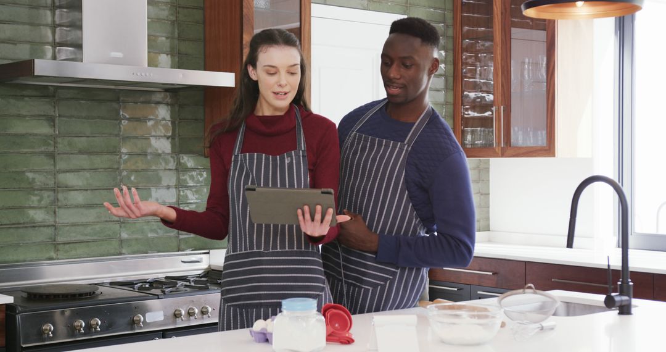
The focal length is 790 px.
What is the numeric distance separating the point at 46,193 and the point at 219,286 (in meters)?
0.88

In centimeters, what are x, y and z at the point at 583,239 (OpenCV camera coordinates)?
(143, 36, 449)

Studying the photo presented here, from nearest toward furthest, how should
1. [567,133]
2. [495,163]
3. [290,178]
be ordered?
[290,178] → [567,133] → [495,163]

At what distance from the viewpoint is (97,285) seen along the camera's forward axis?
11.3 ft

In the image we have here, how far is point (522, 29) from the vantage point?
440 cm

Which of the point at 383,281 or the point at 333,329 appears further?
the point at 383,281

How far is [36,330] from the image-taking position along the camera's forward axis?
114 inches

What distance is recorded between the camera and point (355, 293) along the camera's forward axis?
2475mm

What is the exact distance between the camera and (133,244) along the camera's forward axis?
377 cm

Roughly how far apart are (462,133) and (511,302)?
2940 mm

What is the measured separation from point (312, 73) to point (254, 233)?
81.3 inches

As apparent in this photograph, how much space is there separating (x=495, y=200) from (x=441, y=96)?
2.55 feet

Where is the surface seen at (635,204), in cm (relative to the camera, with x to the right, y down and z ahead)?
(174, 16, 454)

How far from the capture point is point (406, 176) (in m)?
2.45

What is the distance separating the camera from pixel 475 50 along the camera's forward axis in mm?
4727

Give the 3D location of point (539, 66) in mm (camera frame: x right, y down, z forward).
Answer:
(1137, -603, 4344)

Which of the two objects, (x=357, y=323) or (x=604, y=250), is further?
(x=604, y=250)

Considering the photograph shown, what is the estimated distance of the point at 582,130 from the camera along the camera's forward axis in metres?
4.36

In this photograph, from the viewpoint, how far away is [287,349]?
63.9 inches

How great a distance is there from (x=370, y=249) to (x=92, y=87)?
5.94 ft

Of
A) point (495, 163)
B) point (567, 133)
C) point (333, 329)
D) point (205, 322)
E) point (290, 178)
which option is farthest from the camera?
point (495, 163)

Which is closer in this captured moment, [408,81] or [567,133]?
[408,81]

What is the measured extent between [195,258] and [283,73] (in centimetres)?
178
